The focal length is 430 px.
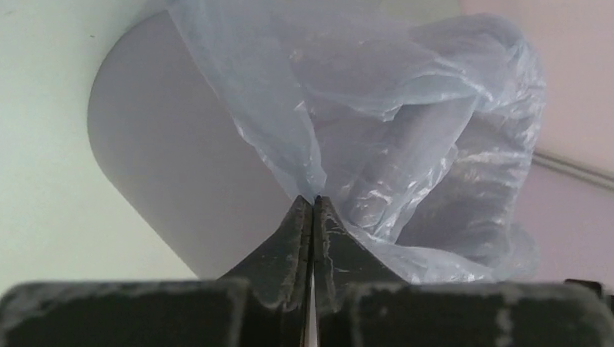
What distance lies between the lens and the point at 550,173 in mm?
980

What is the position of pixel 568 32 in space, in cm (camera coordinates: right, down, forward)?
(41.6, -22.4, 65.9)

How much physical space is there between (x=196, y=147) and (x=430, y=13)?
1.736ft

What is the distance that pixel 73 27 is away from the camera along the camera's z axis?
30.7cm

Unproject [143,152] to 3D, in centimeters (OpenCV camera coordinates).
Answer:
(-11.9, -1.6, 31.3)

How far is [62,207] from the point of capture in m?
0.355

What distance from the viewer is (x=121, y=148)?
1.080 feet

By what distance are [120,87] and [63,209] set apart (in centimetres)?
11.6

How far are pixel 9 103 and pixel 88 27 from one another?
0.249 ft

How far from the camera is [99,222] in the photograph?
386mm

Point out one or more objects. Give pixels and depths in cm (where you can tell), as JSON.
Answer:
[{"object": "bin wall", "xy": [161, 162], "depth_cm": 30.3}, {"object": "film", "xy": [361, 102]}]

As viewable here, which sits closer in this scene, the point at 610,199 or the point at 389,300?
the point at 389,300

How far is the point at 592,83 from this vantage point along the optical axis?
28.31 inches

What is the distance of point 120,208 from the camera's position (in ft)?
1.302

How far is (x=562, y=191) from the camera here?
0.953 m

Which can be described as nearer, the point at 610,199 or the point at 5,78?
the point at 5,78

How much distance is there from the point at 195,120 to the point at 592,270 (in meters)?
0.899
